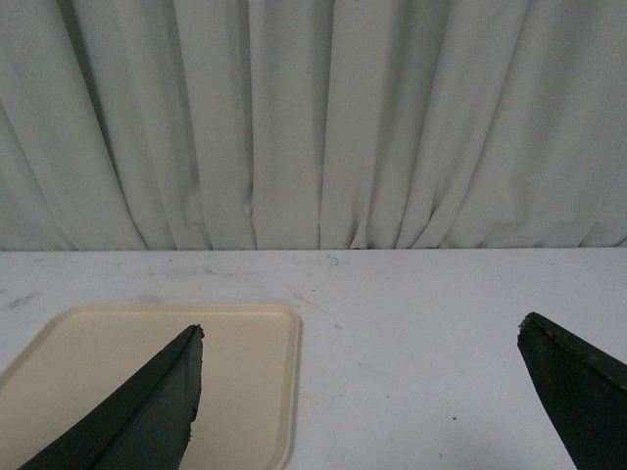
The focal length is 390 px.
Is the gap between the camera and point [348, 379] smaller than 600 mm? Answer: yes
Say which is more distant from the camera: point [22, 29] or point [28, 323]. Answer: point [28, 323]
Any idea how far point [23, 36] is from point [348, 379]? (in mm) Just the number. Answer: 526
Point [28, 323] is how far from point [478, 104]? (in mm) Just the number. Answer: 634
So which is further, point [248, 179] or point [478, 104]? Answer: point [248, 179]
How far is point [153, 326] from where the picture was taken? (in mm) Just the number. Answer: 485
